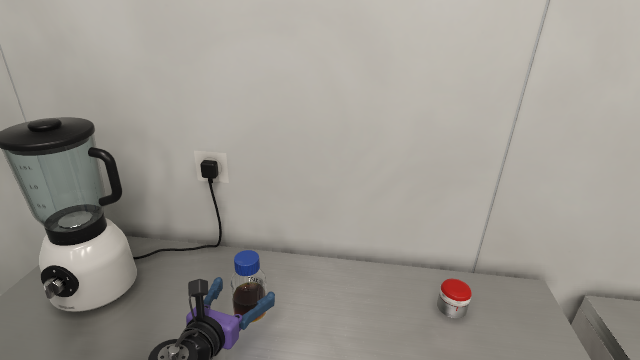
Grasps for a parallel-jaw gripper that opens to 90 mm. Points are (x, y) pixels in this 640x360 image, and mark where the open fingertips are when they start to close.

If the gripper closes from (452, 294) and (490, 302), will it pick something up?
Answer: No

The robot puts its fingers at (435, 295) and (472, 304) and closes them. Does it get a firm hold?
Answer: Yes

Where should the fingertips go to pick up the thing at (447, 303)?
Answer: [[434, 292], [474, 305]]

